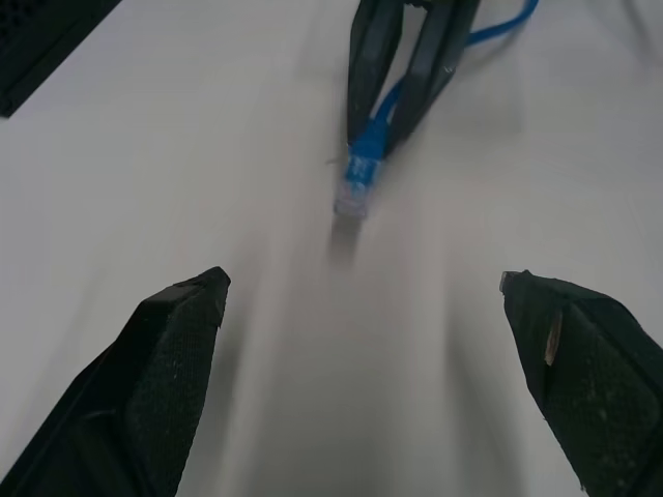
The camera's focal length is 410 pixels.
- pixel (372, 431) distance from viewpoint: 129 millimetres.
- pixel (146, 309) distance from viewpoint: 75 millimetres.
- pixel (111, 287) distance from viewpoint: 161 millimetres.
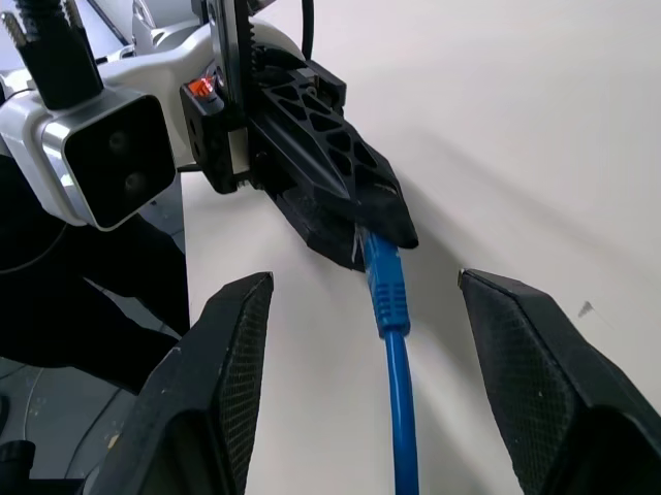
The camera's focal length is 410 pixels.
- pixel (517, 383) distance from viewpoint: 72 millimetres.
- pixel (528, 294) distance from viewpoint: 77 millimetres.
- pixel (525, 255) distance from viewpoint: 168 millimetres.
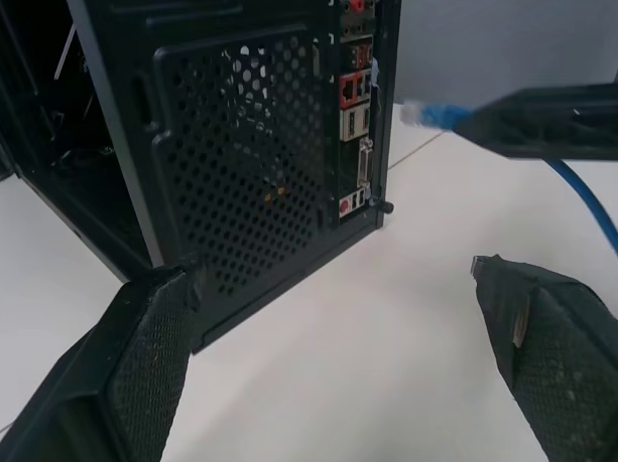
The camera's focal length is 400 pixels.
- pixel (263, 127) distance from viewpoint: 205 millimetres.
- pixel (302, 11) distance from viewpoint: 195 millimetres.
- pixel (557, 303) distance from viewpoint: 69 millimetres.
